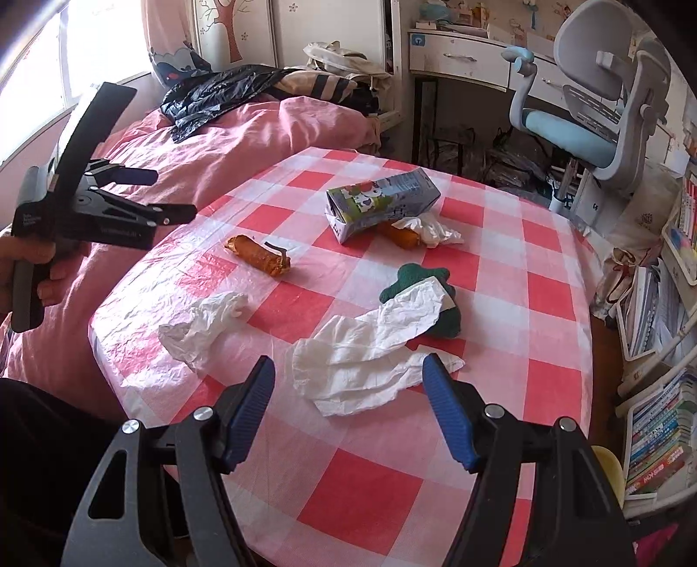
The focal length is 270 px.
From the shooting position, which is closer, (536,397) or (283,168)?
(536,397)

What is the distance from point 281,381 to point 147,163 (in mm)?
566

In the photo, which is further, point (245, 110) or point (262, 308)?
point (245, 110)

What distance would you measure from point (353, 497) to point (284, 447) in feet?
0.176

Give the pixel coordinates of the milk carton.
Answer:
(384, 201)

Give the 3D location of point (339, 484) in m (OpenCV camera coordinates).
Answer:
(-0.005, 0.114, 0.130)

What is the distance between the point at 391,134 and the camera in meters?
1.001

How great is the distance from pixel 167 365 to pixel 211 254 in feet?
0.469

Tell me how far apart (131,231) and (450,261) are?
27.7 cm

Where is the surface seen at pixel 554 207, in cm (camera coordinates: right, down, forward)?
(68.3, -28.5, 66.2)

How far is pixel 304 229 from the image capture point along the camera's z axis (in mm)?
300

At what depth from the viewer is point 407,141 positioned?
1.131 metres

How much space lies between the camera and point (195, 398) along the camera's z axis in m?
0.167

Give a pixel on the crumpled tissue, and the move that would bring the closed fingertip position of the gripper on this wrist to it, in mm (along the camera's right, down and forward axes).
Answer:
[370,362], offset (14, 11, 48)

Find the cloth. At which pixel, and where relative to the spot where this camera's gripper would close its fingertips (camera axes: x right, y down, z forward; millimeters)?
[414, 279], offset (51, -47, 77)

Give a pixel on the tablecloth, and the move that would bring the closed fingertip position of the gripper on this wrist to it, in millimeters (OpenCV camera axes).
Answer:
[370,480], offset (12, 75, 2)

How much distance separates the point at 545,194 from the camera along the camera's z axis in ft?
3.427

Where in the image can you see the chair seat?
(571, 135)

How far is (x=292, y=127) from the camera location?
493 mm

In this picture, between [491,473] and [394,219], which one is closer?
[491,473]

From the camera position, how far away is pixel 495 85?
691mm

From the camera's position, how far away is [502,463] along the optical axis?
51 mm
